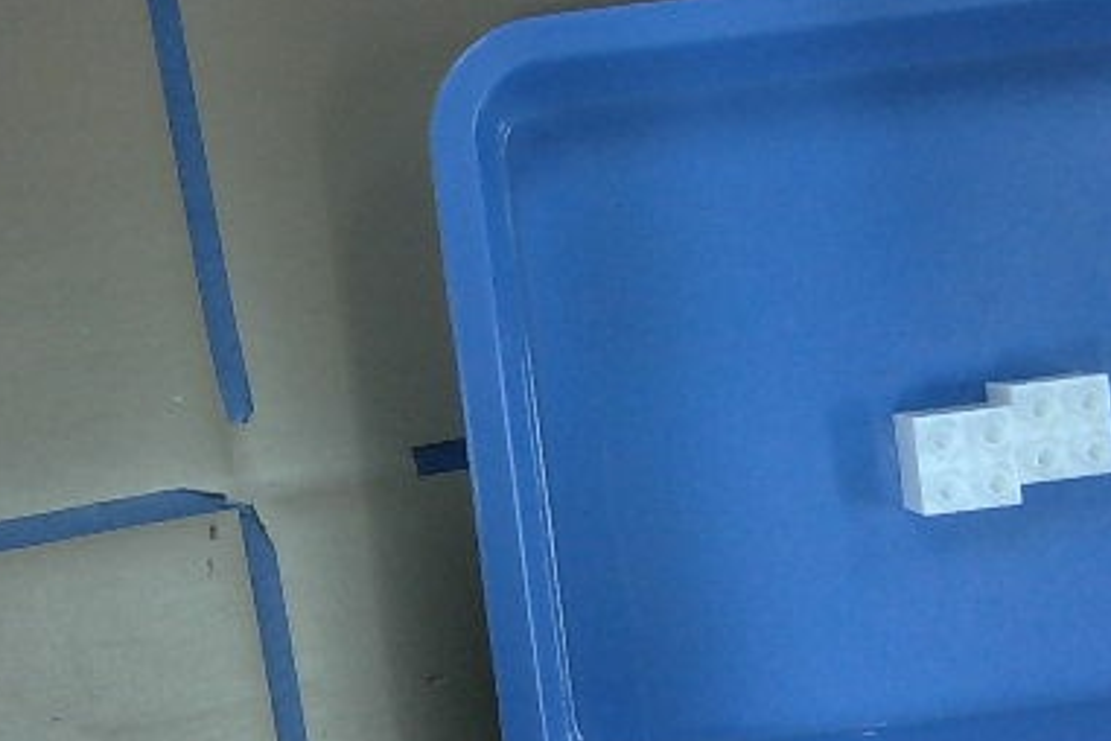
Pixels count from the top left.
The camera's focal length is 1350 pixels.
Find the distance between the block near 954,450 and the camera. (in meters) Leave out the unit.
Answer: 0.432
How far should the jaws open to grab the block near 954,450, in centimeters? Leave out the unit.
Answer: 3.5
